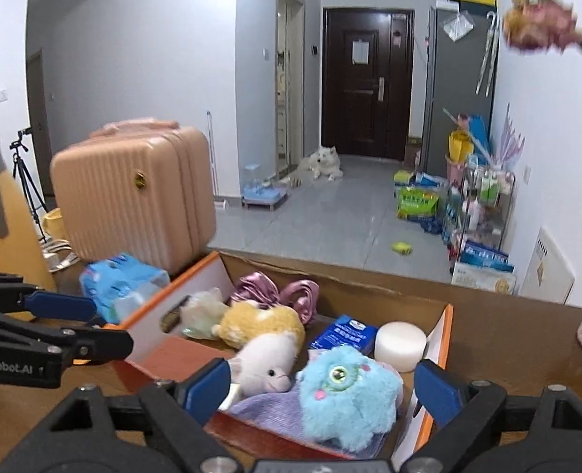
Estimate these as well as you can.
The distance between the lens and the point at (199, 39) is 97.3 in.
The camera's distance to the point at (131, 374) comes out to 12.2 in.
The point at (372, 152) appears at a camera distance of 179.0 in.
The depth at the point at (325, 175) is 147.1 in.
